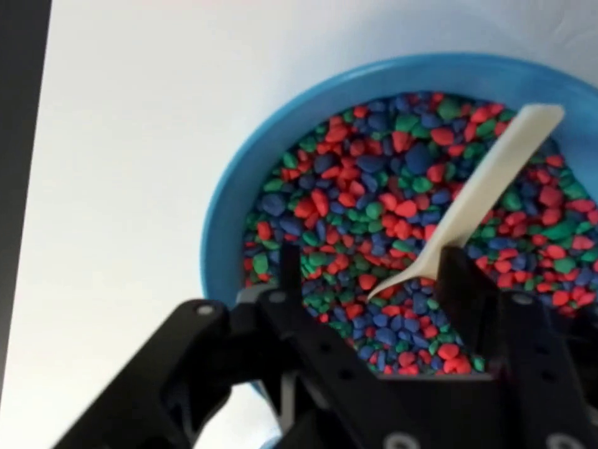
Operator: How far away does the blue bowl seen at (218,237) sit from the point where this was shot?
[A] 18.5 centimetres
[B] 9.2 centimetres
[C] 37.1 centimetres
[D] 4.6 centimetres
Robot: A
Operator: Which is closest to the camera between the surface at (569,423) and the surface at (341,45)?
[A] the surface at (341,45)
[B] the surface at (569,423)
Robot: B
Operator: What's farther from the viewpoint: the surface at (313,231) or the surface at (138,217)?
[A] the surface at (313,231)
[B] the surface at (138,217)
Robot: B
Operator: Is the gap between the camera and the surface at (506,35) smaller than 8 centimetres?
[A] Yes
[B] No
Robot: B
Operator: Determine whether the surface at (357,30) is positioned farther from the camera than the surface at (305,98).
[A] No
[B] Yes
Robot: B
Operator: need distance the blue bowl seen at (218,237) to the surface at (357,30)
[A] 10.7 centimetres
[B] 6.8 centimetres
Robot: A
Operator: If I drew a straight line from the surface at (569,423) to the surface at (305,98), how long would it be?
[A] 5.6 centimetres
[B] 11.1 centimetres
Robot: B
